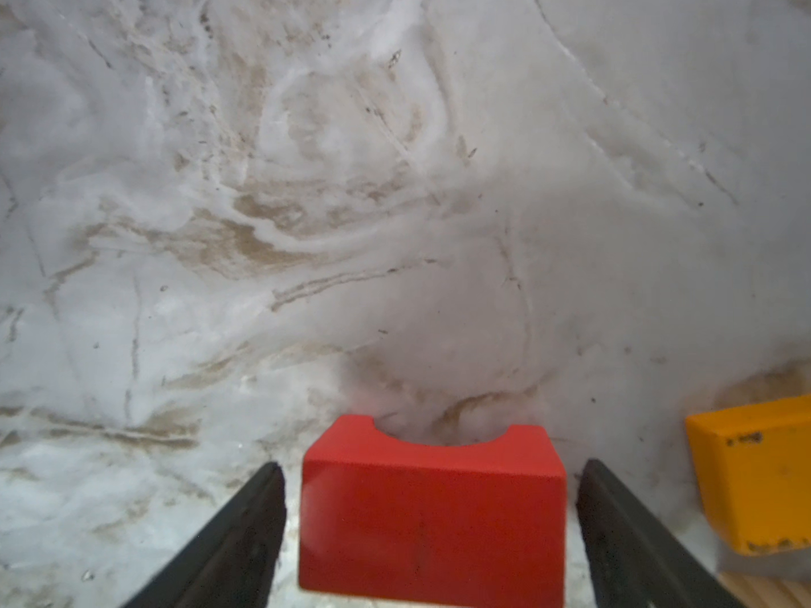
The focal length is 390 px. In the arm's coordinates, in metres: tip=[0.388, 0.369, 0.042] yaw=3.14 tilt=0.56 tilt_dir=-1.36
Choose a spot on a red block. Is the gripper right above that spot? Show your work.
Red block: at (432, 515)
Spot straight below the gripper: (428, 483)
Gap right in the image ≈ 0.003 m
Gap up in the image ≈ -0.001 m
Image right, in the arm's axes = (cos(yaw), sin(yaw)) = (cos(3.14), sin(3.14)) = (-1.000, 0.002)
Image up, in the arm's axes = (-sin(yaw), cos(yaw)) = (-0.002, -1.000)
Move = gap right × image right + gap up × image up = 0.003 × (-1.000, 0.002) + (-0.001) × (-0.002, -1.000) = (-0.003, 0.001) m
New position = tip + move = (0.388, 0.369) + (-0.003, 0.001) = (0.385, 0.370) m
Distance to move = √((-0.003)² + 0.001²) = 0.003 m
Lined up (within 0.02 m)? 0.003 < 0.02, so yes
